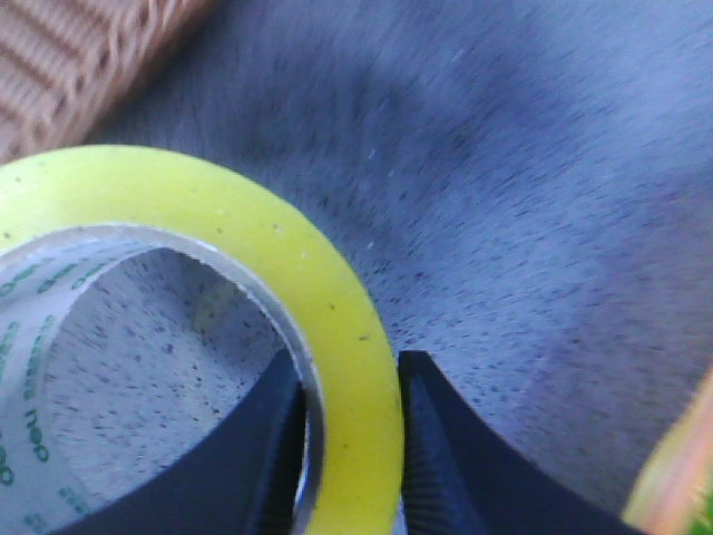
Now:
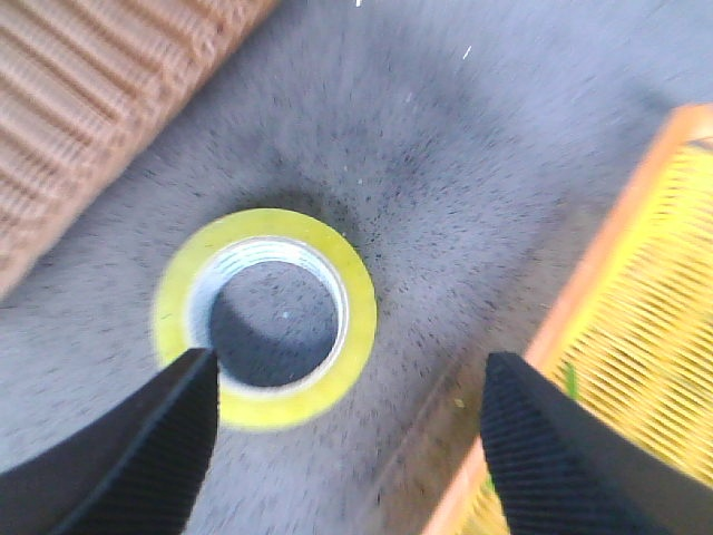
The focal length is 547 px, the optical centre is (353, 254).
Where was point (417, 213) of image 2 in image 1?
[471, 215]
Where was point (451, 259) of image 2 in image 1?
[520, 279]
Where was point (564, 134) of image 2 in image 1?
[679, 100]
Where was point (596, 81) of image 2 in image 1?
out of view
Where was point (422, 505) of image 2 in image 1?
out of view
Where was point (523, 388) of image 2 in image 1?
on the gripper
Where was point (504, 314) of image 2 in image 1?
[597, 357]
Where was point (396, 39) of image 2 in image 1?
out of view
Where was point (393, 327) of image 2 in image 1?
hidden
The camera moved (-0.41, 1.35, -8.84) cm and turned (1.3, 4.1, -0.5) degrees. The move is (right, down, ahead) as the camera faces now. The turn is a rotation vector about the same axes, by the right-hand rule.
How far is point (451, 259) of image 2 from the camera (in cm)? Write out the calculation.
In image 1: (520, 279)
Lens distortion: small
Without the rotation = (520, 279) rotated by (-1.3, -4.1, 0.5) degrees = (478, 292)
Parallax in y = 292 - 259 = 33 px
Pixels from centre = 292 - 254 = 38 px
Depth = (focal length * move down - pixels from centre * move ahead) / parallax = (547 * 1.35 - 38 * (-8.84)) / 33 = (738.45 - (-335.92)) / 33 = 1074.37 / 33 = 32.6 cm
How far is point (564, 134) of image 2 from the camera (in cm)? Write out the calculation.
In image 1: (679, 100)
Lens distortion: small
Without the rotation = (679, 100) rotated by (-1.3, -4.1, 0.5) degrees = (628, 122)
Parallax in x = 628 - 564 = 64 px
Pixels from centre = 628 - 353 = 275 px
Depth = (focal length * move right - pixels from centre * move ahead) / parallax = (547 * (-0.41) - 275 * (-8.84)) / 64 = (-224.27 - (-2431)) / 64 = 2206.73 / 64 = 34.5 cm
